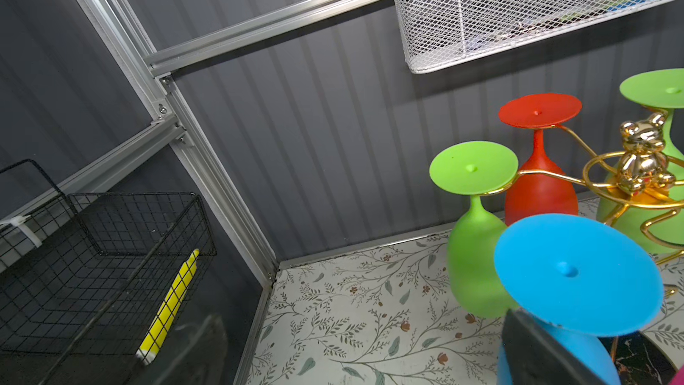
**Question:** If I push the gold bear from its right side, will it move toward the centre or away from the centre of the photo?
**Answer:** Toward the centre.

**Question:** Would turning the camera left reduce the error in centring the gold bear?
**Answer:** No.

